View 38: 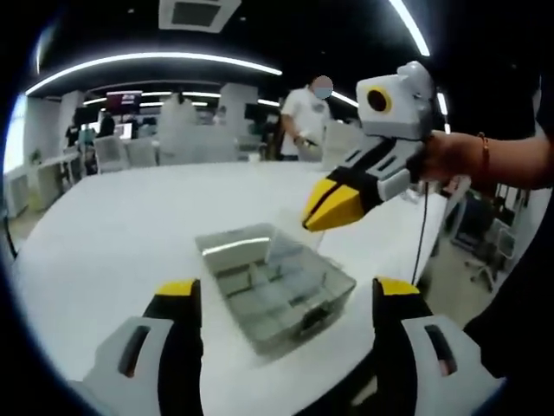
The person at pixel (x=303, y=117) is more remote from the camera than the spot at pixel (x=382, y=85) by 57.0 inches.
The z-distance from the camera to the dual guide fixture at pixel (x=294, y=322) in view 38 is 6.3 inches.
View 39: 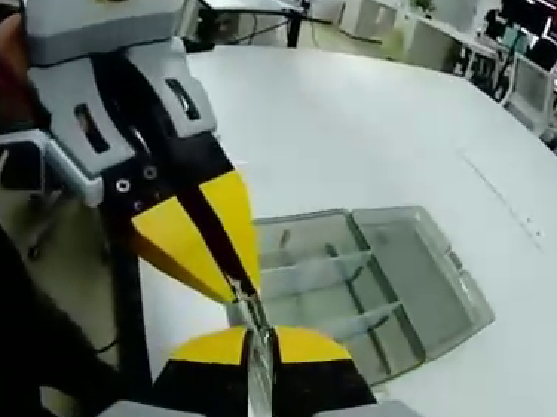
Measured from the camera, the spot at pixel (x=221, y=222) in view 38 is 17.2 inches away.
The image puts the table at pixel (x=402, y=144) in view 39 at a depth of 20.6 inches.
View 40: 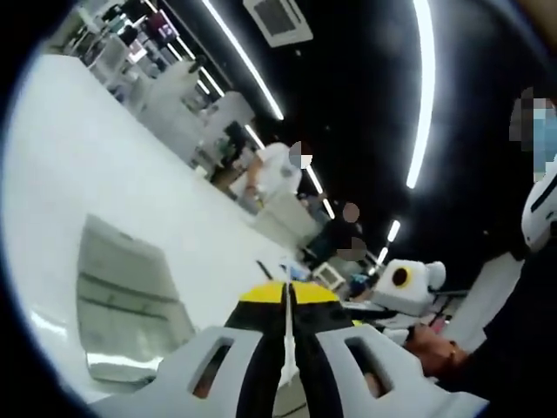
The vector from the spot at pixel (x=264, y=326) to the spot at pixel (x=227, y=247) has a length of 24.5 inches.
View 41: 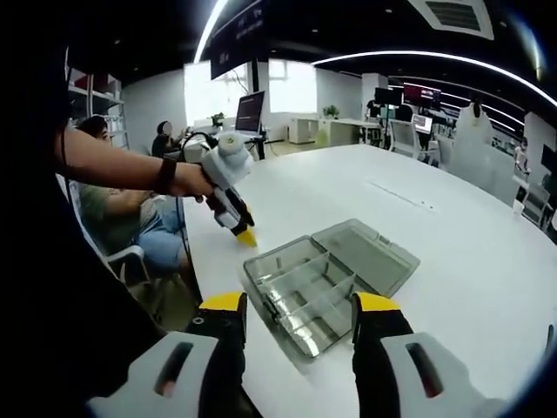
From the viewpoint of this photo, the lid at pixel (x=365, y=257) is 11.3 inches away.
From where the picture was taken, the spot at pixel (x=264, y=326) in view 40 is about 2.5 inches away.
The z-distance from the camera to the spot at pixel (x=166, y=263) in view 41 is 25.3 inches.
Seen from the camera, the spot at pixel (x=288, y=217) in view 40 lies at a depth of 56.2 inches.
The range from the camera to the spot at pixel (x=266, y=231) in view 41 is 15.4 inches.
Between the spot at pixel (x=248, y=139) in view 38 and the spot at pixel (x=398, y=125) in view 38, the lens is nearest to the spot at pixel (x=398, y=125) in view 38.
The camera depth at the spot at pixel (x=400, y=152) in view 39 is 19.6 inches.
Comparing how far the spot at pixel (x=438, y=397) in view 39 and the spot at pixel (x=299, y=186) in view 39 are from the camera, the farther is the spot at pixel (x=299, y=186) in view 39.
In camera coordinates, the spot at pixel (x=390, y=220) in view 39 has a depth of 13.0 inches.
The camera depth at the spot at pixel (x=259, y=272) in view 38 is 9.3 inches.
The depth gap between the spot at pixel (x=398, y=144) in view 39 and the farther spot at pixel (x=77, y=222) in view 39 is 24.7 inches.
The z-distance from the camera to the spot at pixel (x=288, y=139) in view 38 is 63.3 inches.
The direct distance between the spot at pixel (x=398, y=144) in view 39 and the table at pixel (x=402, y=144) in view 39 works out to 0.5 inches.
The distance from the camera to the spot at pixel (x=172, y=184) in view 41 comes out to 8.9 inches.
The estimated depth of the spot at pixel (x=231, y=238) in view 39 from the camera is 4.7 inches.
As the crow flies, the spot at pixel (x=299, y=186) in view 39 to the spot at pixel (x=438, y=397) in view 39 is 11.3 inches.
